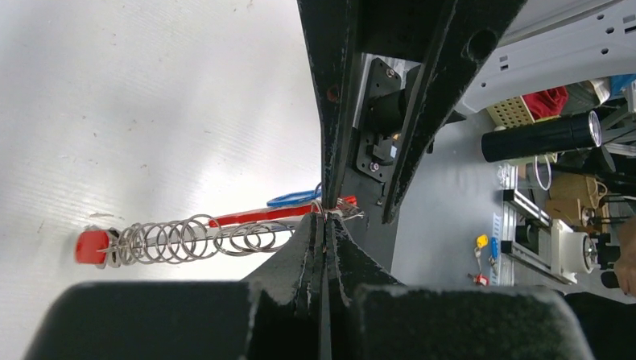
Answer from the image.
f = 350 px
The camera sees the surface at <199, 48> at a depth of 15.0 in.
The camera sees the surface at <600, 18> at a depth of 12.9 in.
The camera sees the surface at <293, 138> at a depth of 17.6 in.
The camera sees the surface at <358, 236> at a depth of 19.7 in.
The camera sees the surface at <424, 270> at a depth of 23.3 in.
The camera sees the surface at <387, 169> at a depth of 21.7 in.
